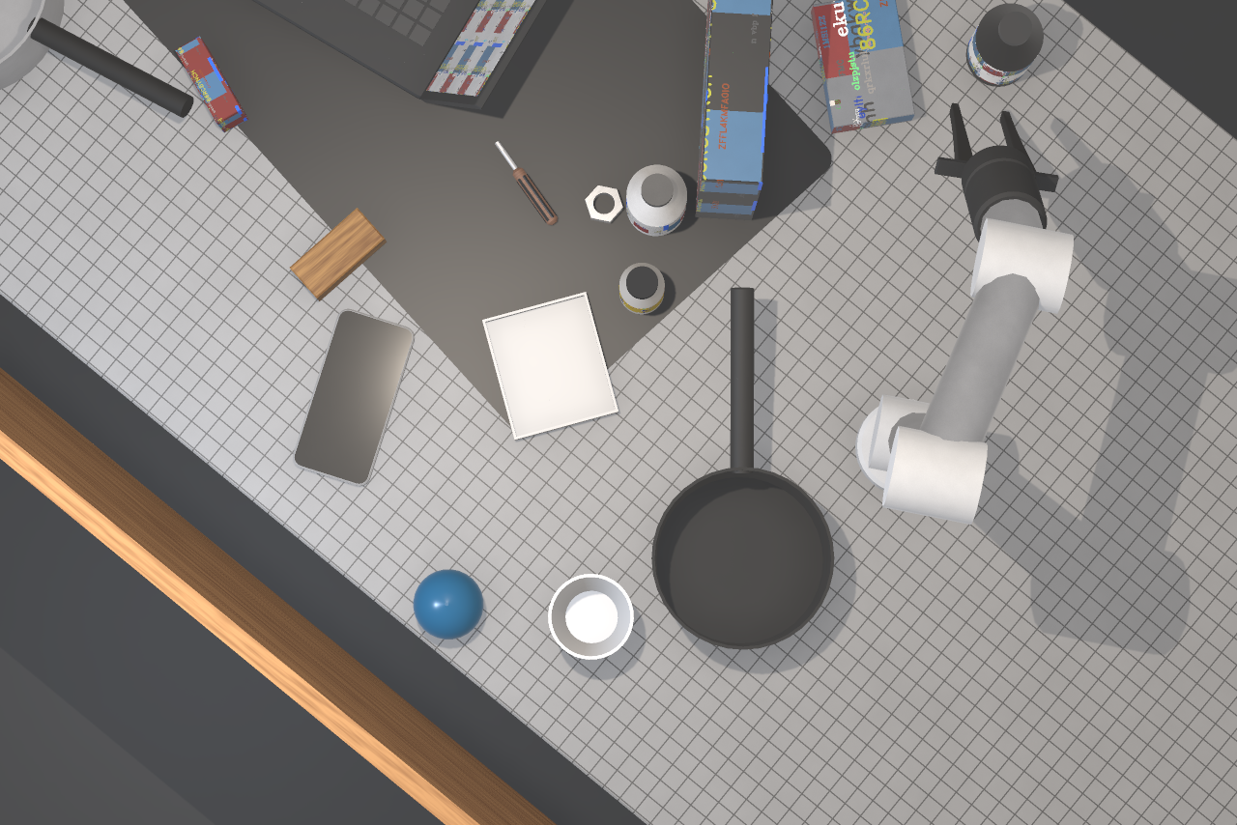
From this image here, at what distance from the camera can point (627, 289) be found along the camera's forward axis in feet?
10.97

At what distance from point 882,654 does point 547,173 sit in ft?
1.84

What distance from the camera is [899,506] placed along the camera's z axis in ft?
9.68

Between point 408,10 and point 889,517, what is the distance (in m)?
0.67

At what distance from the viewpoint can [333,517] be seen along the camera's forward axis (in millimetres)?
3426

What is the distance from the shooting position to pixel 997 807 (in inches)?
134.16

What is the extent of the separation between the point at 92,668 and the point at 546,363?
36.60 inches

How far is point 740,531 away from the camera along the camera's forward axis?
11.221 ft

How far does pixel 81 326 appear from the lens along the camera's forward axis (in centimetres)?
343.7

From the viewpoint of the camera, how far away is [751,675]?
3416 mm

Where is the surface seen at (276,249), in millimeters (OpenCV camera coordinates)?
(-328, -157, 3441)

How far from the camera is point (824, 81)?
3.42 m

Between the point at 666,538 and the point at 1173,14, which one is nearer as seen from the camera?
the point at 666,538

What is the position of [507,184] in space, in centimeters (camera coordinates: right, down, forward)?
(-10.6, -22.0, 344.4)

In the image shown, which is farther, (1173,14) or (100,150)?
(1173,14)

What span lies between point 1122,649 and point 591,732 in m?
0.51
